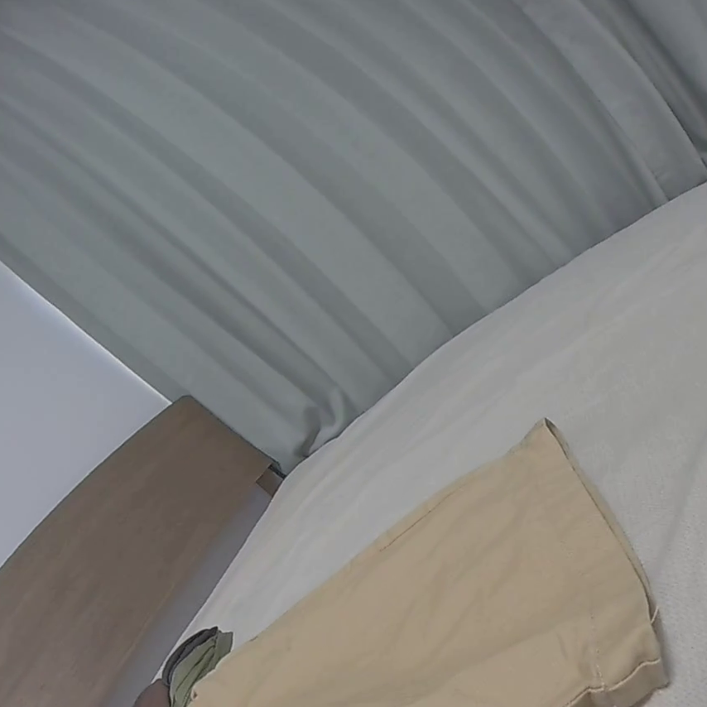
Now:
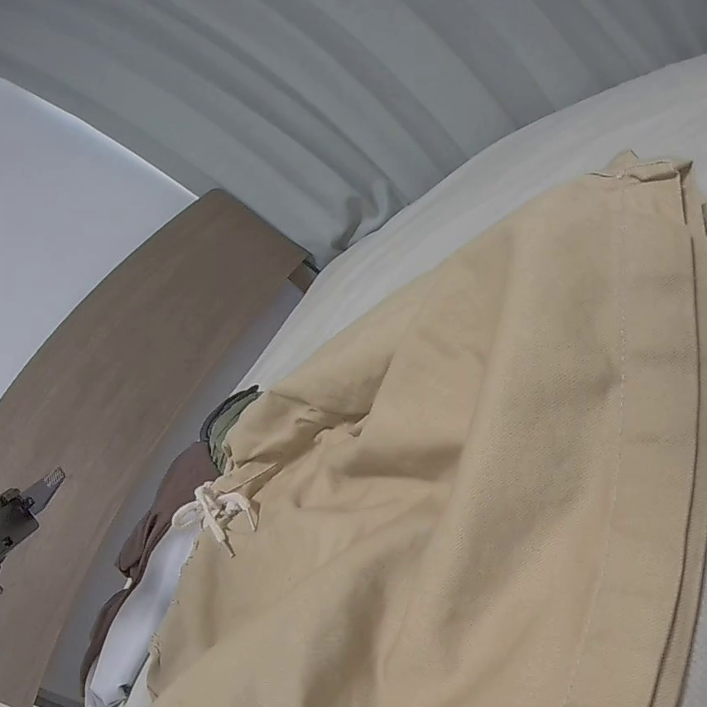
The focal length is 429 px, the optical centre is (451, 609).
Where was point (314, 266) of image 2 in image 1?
[279, 472]
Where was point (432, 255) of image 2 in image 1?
[370, 515]
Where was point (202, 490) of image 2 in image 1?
out of view
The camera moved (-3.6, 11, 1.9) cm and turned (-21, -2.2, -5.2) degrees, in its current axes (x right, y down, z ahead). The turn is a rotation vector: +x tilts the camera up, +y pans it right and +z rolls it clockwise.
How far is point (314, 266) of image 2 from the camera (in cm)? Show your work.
Match in image 1: (279, 472)
Lens distortion: too large to triangulate
Depth ~ 112.5 cm
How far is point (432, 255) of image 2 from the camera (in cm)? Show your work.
Match in image 1: (370, 515)
Lens distortion: too large to triangulate
Depth ~ 38.7 cm
